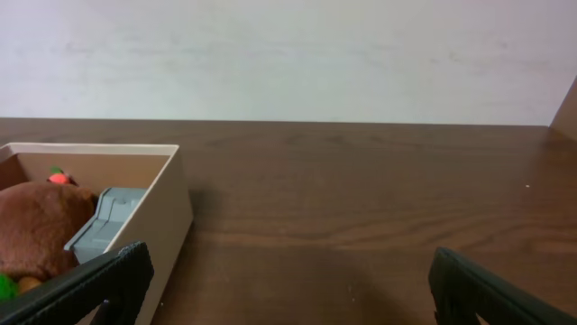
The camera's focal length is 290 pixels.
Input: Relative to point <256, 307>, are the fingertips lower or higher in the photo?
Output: higher
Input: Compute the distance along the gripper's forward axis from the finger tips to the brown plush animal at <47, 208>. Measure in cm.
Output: 13.7cm
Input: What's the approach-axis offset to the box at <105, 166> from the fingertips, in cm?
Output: 20.7cm
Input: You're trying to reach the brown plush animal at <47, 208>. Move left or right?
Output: left
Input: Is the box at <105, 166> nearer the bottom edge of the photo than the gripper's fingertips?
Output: no
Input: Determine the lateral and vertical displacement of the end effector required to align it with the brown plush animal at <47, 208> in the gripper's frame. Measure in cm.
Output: left by 20.7cm / down by 7.0cm
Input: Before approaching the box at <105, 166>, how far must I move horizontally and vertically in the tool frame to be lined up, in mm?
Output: left by 195mm / down by 63mm
